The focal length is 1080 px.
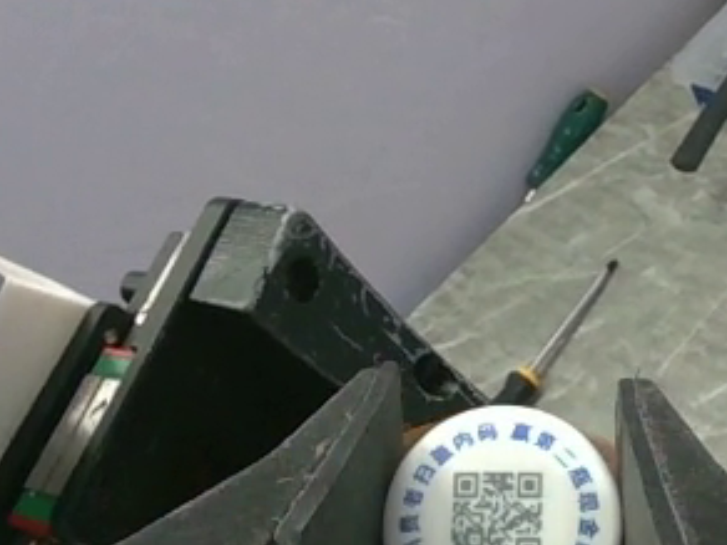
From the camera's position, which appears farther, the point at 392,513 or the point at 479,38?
the point at 479,38

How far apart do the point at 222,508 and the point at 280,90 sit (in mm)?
613

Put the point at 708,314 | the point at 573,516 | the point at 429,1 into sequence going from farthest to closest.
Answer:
the point at 429,1 > the point at 708,314 > the point at 573,516

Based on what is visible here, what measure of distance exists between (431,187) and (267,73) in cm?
15.8

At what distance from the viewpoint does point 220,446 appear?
18.4 cm

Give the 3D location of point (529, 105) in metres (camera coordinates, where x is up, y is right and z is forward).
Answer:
(0.124, 0.124, 0.792)

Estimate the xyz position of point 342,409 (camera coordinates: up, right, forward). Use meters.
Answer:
(-0.016, -0.002, 0.129)

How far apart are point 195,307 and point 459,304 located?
0.594m

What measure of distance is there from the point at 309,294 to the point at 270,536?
0.312ft

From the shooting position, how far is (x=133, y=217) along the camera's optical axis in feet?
2.253

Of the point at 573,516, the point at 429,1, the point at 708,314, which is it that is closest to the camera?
the point at 573,516

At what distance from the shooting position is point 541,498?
0.124 meters

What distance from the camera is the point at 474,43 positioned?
746 millimetres

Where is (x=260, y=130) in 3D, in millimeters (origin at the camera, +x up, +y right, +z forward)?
(90, -61, 701)

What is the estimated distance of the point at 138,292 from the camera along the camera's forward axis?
0.192 metres

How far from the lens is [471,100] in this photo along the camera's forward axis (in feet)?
2.512

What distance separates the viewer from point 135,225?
68.9 cm

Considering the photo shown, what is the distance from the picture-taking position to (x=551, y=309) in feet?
2.344

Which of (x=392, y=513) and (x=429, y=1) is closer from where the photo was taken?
(x=392, y=513)

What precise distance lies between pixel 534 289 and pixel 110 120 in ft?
0.949

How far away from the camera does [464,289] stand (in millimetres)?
770

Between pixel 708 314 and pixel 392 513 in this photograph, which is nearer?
pixel 392 513

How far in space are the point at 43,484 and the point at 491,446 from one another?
0.241 feet
